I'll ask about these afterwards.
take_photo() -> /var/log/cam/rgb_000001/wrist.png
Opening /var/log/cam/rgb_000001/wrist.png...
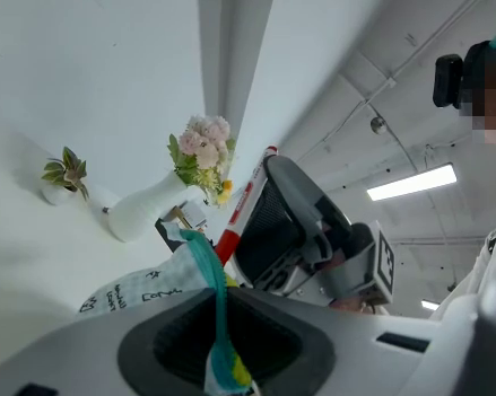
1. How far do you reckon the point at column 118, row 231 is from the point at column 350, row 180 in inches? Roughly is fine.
143
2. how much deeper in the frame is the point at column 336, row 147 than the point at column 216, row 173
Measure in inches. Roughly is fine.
96
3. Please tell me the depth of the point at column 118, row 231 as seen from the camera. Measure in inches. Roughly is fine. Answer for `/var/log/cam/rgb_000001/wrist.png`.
12
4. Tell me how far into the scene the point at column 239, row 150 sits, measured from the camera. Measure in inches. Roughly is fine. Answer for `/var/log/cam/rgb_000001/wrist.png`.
59
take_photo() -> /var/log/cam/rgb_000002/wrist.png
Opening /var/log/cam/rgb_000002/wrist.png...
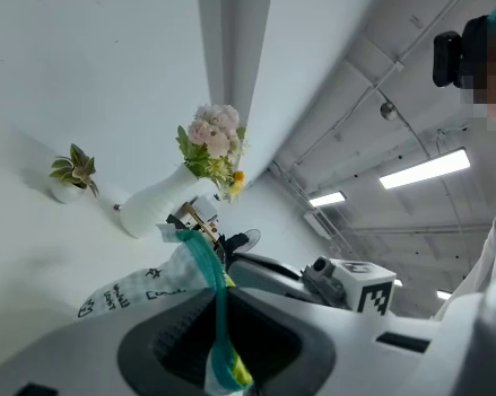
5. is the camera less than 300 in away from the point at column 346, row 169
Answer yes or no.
Yes
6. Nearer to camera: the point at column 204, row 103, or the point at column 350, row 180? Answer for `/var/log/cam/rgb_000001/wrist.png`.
point at column 204, row 103
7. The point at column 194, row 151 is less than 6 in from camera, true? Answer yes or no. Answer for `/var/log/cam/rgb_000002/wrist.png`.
No
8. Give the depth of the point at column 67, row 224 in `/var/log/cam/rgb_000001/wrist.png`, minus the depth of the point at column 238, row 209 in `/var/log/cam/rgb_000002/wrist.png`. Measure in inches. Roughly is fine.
-193
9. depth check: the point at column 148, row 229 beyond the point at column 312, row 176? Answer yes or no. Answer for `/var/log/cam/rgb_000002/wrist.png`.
No
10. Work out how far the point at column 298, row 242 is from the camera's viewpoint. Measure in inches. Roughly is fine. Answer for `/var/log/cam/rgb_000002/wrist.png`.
205
